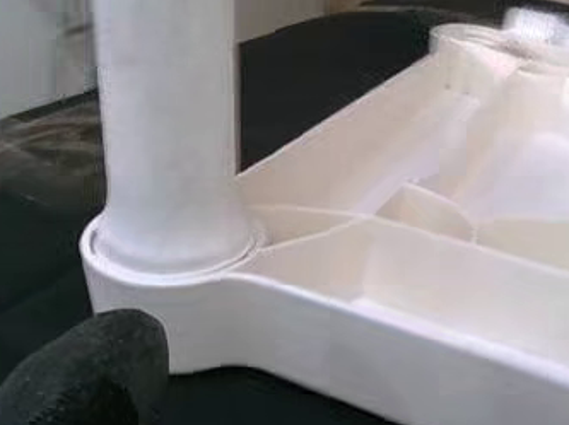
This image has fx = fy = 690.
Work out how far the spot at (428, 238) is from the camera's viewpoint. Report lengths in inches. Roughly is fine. Roughly 9 inches.
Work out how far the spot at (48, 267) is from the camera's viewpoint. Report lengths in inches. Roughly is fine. Roughly 11 inches.
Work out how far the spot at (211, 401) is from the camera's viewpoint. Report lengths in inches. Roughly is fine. Roughly 8 inches.
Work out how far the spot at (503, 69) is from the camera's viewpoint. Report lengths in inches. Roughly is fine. Roughly 17 inches.
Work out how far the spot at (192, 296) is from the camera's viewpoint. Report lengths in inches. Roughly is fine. Roughly 8 inches.
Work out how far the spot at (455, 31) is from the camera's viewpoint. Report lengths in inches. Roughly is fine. Roughly 18 inches.
